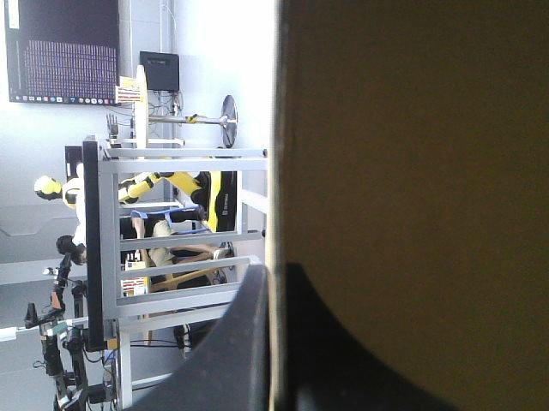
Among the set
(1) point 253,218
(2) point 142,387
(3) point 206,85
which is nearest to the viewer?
(2) point 142,387

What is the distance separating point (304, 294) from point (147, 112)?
3217 millimetres

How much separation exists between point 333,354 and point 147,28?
18.999 ft

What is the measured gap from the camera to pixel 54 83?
5.030m

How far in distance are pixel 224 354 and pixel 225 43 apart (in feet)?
12.308

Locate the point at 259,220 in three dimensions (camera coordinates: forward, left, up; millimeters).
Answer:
(3020, 84, -258)

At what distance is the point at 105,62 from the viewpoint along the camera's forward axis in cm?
519.0

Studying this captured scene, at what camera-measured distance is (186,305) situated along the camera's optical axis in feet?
5.878

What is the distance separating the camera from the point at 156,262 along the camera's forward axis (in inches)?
144.41

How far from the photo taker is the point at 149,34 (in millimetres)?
5314

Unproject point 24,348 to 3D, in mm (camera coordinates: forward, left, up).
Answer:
(3594, 2068, -1384)

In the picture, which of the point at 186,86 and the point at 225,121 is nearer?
the point at 225,121

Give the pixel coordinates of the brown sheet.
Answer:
(412,171)

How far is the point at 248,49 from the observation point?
309.4 cm

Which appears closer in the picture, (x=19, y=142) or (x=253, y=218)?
(x=253, y=218)

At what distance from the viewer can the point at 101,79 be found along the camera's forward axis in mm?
5208

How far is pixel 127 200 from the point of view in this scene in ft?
10.765

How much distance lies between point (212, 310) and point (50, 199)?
196.4cm
